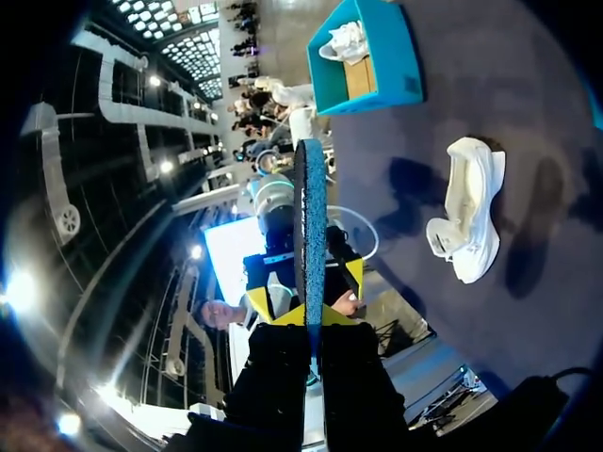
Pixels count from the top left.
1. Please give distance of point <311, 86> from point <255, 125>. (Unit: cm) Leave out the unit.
317.3
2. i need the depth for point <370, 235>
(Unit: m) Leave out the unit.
0.813
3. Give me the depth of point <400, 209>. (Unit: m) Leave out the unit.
0.572
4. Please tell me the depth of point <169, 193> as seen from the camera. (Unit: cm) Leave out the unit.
528.5
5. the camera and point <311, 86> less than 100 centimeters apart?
nope
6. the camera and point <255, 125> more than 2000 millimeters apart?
yep
